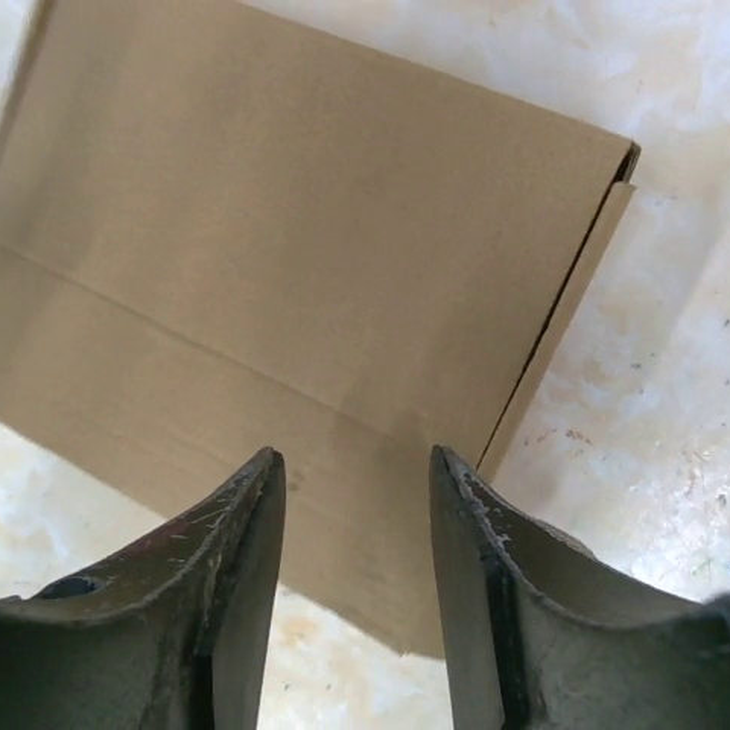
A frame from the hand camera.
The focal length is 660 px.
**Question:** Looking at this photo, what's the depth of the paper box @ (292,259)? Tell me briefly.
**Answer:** Looks like 17.6 centimetres.

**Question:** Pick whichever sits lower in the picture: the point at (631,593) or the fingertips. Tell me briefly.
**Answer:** The point at (631,593) is lower in the picture.

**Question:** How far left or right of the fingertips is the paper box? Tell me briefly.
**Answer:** For the paper box: 1.8 centimetres left.

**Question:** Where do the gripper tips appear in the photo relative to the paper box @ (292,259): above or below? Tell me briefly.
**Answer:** In the photo, the gripper tips are below the paper box @ (292,259).

